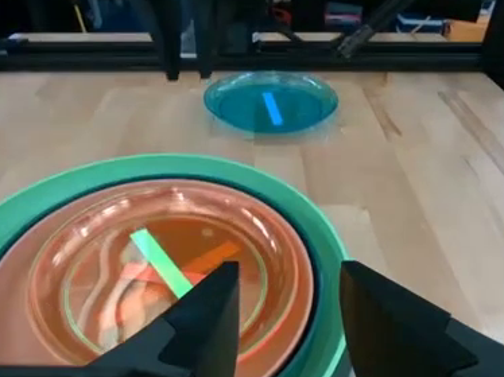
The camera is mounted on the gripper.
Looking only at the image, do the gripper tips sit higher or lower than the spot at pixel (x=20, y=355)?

higher

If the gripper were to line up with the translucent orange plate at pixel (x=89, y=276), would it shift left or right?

left

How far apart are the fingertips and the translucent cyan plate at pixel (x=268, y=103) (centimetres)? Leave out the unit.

42.7

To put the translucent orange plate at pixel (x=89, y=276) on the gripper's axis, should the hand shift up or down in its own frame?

down

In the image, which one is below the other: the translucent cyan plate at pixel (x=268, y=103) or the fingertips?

the fingertips

